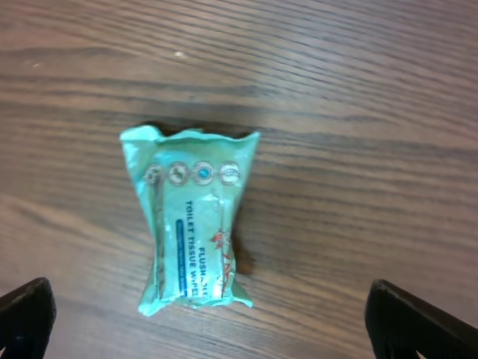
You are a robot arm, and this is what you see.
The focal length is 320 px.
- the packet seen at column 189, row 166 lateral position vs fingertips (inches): 0.4 left
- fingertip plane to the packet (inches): 4.0
